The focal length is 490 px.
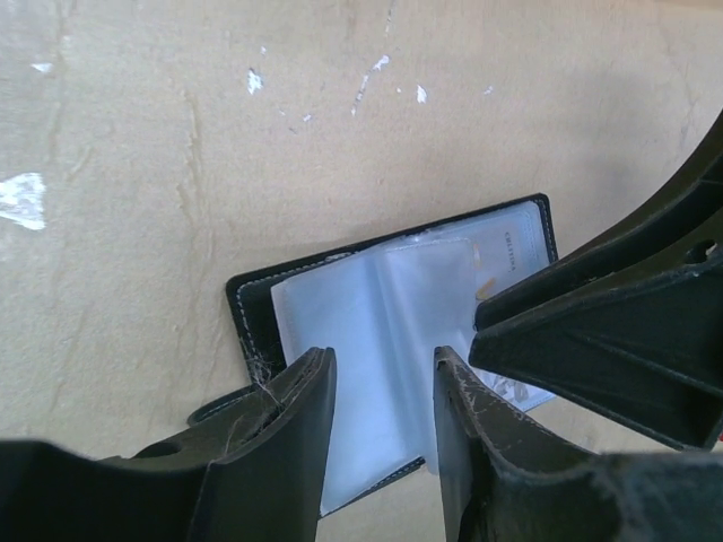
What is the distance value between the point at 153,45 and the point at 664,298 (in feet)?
0.60

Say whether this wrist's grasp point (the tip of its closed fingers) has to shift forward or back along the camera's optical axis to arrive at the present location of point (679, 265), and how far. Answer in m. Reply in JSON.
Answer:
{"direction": "back", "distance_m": 0.021}

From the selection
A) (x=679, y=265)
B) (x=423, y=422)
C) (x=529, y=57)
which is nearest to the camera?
(x=679, y=265)

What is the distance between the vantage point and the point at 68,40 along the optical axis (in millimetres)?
161

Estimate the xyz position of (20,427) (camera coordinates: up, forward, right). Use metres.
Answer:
(-0.049, 0.161, -0.106)

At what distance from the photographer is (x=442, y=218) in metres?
0.22

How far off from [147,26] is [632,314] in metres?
0.18

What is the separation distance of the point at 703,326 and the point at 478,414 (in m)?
0.09

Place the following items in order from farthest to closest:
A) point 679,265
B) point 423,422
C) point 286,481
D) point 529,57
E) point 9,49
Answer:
point 529,57 → point 423,422 → point 9,49 → point 679,265 → point 286,481

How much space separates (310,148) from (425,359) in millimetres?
97

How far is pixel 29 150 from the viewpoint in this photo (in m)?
0.16

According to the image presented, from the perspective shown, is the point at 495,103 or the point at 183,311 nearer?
the point at 183,311

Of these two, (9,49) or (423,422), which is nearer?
(9,49)

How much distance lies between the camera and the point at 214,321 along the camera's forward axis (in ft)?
0.60

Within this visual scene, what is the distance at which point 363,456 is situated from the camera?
195 millimetres

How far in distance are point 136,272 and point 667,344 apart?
17.5cm

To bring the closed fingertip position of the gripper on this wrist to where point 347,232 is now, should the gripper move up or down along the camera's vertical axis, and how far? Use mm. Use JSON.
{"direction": "up", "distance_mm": 42}

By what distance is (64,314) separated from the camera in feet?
0.54

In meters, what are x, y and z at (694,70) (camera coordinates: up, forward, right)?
(0.125, 0.282, 0.207)

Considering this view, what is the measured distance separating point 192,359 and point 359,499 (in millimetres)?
93

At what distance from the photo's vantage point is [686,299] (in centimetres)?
13.4

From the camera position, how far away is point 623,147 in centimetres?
26.0

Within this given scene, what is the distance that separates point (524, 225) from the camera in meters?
0.22

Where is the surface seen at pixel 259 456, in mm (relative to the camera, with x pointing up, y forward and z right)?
(-28, 74, -15)

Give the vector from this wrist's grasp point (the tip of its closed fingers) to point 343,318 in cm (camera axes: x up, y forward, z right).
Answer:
(0.8, 4.3, -1.3)

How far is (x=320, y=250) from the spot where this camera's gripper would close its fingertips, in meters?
0.06

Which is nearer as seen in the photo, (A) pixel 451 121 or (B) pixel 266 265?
(B) pixel 266 265
